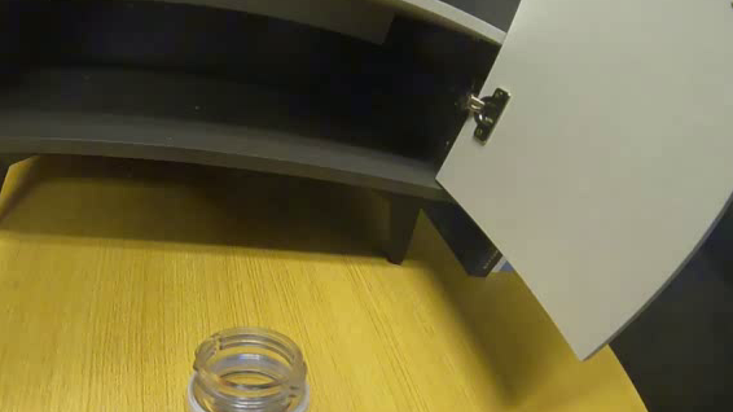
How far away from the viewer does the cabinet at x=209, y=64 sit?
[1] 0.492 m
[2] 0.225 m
1
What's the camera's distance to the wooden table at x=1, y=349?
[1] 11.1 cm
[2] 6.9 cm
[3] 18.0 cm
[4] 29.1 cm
3
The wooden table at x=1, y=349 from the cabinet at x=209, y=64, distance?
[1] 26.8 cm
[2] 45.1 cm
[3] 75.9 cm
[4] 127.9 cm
2
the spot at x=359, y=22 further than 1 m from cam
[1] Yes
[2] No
2
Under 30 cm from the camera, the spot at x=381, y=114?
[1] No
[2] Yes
1
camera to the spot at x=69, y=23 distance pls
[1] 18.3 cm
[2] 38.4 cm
2
